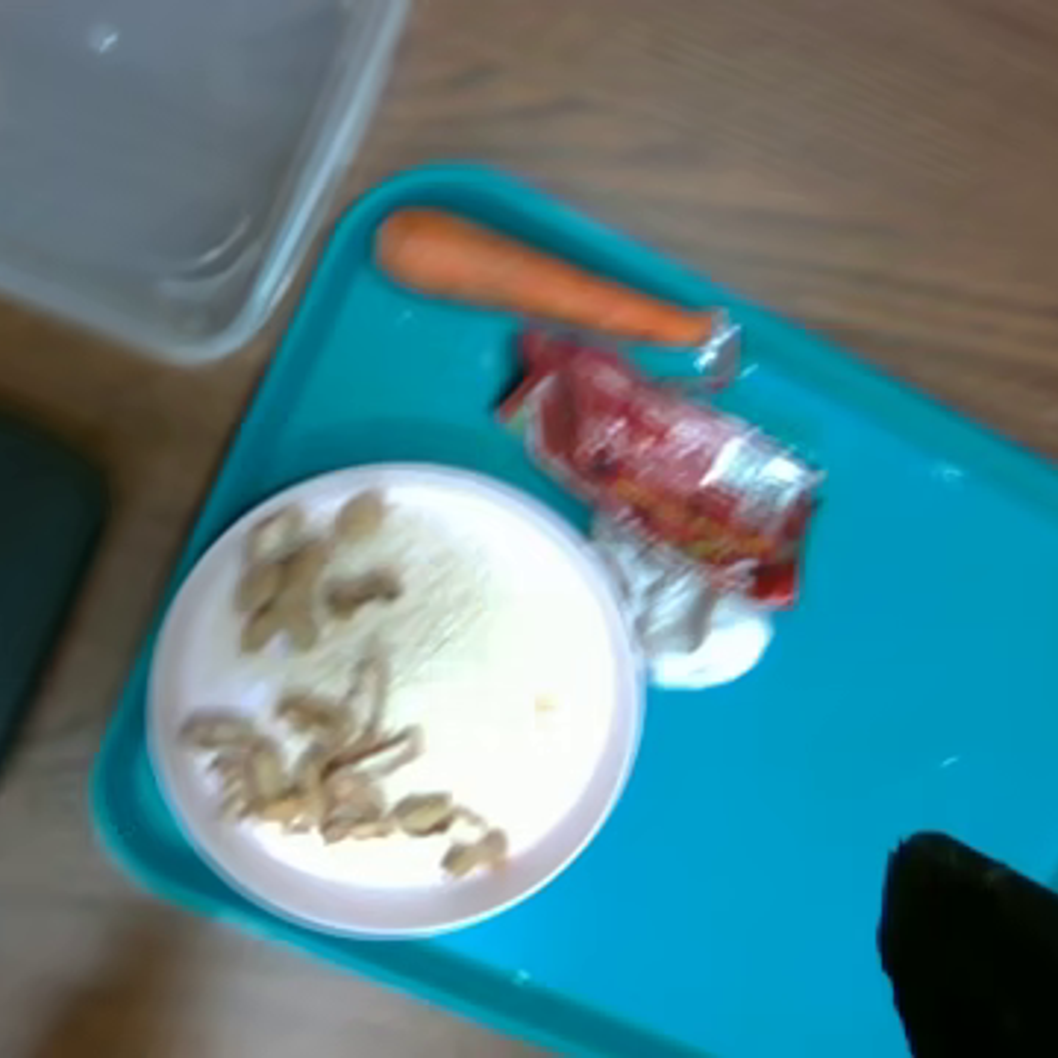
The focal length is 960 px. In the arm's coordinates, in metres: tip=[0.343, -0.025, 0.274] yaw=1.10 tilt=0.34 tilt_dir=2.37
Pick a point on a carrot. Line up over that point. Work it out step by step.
Carrot: at (459, 263)
Where the gripper would land: (355, 522)
Error right in the image ≈ 0.036 m
Error up in the image ≈ 0.094 m
Image right, in the arm's axes = (cos(yaw), sin(yaw)) = (cos(1.10), sin(1.10)) = (0.454, 0.891)
Image up, in the arm's axes = (-sin(yaw), cos(yaw)) = (-0.891, 0.454)
Move = error right · image right + error up · image up = 0.036 · (0.454, 0.891) + 0.094 · (-0.891, 0.454) = (-0.067, 0.075) m
Target = tip + move = (0.343, -0.025) + (-0.067, 0.075) = (0.276, 0.050) m
Distance to move = √((-0.067)² + 0.075²) = 0.101 m
Lined up to begin with (within 0.02 m)? 0.101 ≥ 0.02, so no
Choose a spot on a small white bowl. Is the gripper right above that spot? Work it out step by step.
Small white bowl: at (360, 891)
Where the gripper would land: (355, 522)
Error right in the image ≈ 0.001 m
Error up in the image ≈ -0.152 m
Image right, in the arm's axes = (cos(yaw), sin(yaw)) = (cos(1.10), sin(1.10)) = (0.454, 0.891)
Image up, in the arm's axes = (-sin(yaw), cos(yaw)) = (-0.891, 0.454)
Move = error right · image right + error up · image up = 0.001 · (0.454, 0.891) + (-0.152) · (-0.891, 0.454) = (0.136, -0.068) m
Target = tip + move = (0.343, -0.025) + (0.136, -0.068) = (0.479, -0.093) m
Distance to move = √(0.136² + (-0.068)²) = 0.152 m
Lined up (within 0.02 m)? 0.152 ≥ 0.02, so no
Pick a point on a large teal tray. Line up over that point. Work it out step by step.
Large teal tray: at (980, 695)
Where the gripper would land: (355, 522)
Error right in the image ≈ 0.264 m
Error up in the image ≈ -0.076 m
Image right, in the arm's axes = (cos(yaw), sin(yaw)) = (cos(1.10), sin(1.10)) = (0.454, 0.891)
Image up, in the arm's axes = (-sin(yaw), cos(yaw)) = (-0.891, 0.454)
Move = error right · image right + error up · image up = 0.264 · (0.454, 0.891) + (-0.076) · (-0.891, 0.454) = (0.188, 0.201) m
Target = tip + move = (0.343, -0.025) + (0.188, 0.201) = (0.531, 0.176) m
Distance to move = √(0.188² + 0.201²) = 0.275 m
Lined up to begin with (within 0.02 m)? 0.275 ≥ 0.02, so no
